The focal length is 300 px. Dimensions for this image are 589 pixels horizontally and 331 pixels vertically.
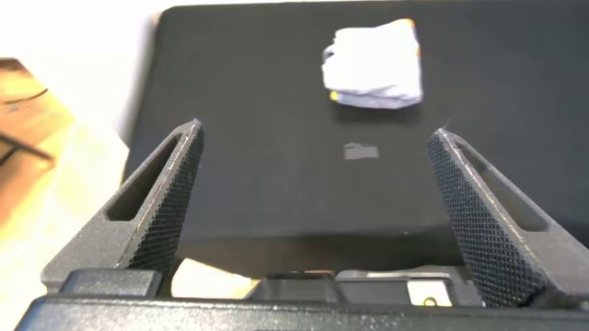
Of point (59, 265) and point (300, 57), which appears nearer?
point (59, 265)

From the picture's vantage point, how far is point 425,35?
2.476ft

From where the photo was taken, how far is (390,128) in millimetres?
599

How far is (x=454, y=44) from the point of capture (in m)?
0.735

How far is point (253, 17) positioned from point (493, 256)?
2.752ft

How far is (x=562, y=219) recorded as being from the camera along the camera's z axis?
1.631 ft

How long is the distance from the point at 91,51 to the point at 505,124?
82.0cm

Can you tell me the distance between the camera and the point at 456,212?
4.05 inches

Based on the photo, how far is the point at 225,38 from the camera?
2.455ft

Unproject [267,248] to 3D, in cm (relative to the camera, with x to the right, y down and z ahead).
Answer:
(-3.6, 14.3, 50.2)

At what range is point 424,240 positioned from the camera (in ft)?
1.599

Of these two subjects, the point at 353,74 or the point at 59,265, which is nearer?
the point at 59,265

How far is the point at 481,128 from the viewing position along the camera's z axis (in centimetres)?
59.8

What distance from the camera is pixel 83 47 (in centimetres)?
52.3

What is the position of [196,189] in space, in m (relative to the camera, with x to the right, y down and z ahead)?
(-0.164, 0.045, 0.527)

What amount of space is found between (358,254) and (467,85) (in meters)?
0.458

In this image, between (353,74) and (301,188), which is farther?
(353,74)

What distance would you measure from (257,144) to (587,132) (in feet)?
2.173

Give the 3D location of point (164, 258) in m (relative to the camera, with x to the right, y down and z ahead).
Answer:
(-0.037, 0.028, 0.088)

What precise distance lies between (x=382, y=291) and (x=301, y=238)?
0.144m

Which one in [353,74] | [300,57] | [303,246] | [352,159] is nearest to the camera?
[303,246]

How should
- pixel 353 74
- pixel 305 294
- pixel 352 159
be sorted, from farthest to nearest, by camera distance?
pixel 353 74
pixel 352 159
pixel 305 294

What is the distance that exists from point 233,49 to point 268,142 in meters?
0.299
